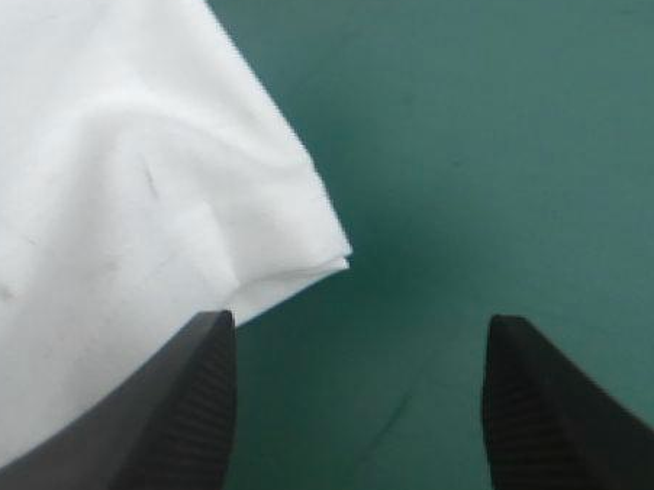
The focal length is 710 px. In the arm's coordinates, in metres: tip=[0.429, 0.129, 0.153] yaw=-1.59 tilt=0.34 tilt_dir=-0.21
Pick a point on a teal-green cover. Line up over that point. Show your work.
Teal-green cover: at (586, 80)
Where the gripper would land: (339, 291)
Offset right in the image: about 0.064 m
Offset up in the image: about 0.056 m
Image right, in the arm's axes = (cos(yaw), sin(yaw)) = (cos(-1.59), sin(-1.59)) = (-0.019, -1.000)
Image up, in the arm's axes = (-sin(yaw), cos(yaw)) = (1.000, -0.019)
Move = offset right * image right + offset up * image up = 0.064 * (-0.019, -1.000) + 0.056 * (1.000, -0.019) = (0.055, -0.065) m
Target = tip + move = (0.429, 0.129) + (0.055, -0.065) = (0.484, 0.064) m
Distance to move = sqrt(0.055^2 + (-0.065)^2) = 0.085 m
Lined up already (within 0.02 m)? 0.085 >= 0.02, so no
